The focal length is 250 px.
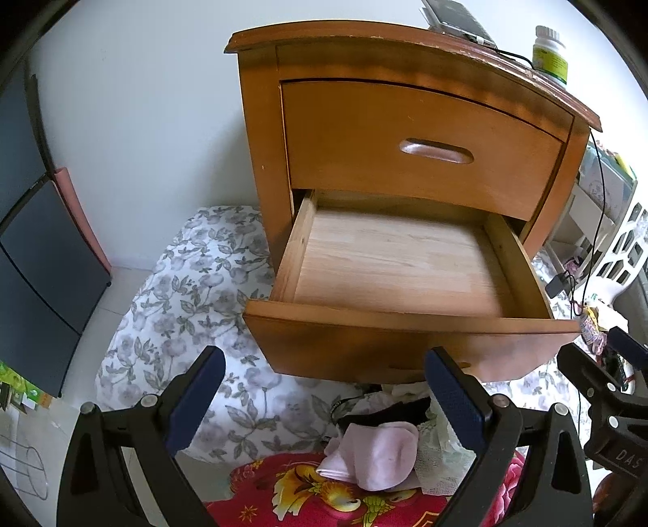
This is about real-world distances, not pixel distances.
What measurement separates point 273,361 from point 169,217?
3.058 ft

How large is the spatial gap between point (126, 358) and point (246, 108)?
1.882 ft

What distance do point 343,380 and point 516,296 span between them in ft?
0.986

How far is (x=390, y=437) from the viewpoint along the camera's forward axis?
0.687 ft

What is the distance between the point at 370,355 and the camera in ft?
0.758

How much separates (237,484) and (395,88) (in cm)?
54.7

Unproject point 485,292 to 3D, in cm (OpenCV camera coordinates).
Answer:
(25.4, 2.1, 32.9)

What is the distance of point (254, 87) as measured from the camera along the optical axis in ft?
0.698

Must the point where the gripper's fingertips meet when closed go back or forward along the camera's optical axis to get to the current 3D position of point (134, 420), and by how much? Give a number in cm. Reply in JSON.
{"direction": "back", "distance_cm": 7.8}

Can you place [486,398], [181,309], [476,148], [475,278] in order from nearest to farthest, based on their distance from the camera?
[486,398]
[476,148]
[475,278]
[181,309]

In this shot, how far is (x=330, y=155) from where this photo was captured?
28.2cm

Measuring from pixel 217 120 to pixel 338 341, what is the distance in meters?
0.723

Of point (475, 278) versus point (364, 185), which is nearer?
point (364, 185)

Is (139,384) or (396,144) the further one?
(139,384)

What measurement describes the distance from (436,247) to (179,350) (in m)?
0.547

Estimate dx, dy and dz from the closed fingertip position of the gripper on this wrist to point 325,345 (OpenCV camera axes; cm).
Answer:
(0.3, 2.7, 9.3)

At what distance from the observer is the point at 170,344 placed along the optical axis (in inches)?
18.18

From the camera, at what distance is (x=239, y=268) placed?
0.601 metres

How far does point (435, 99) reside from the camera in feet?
0.662

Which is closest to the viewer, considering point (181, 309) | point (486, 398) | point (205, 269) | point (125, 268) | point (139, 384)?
point (486, 398)

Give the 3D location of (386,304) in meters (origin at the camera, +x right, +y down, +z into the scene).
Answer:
(0.085, 0.034, 0.322)

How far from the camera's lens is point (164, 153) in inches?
26.40

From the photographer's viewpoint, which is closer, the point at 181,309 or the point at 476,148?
the point at 476,148

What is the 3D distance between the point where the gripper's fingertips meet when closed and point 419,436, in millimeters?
177

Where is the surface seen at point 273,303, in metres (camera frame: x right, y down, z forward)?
(-0.042, 0.022, 0.208)

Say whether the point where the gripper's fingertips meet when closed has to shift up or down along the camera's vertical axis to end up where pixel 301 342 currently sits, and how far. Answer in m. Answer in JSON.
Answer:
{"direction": "down", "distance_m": 0.025}

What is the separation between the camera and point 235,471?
30.3 centimetres
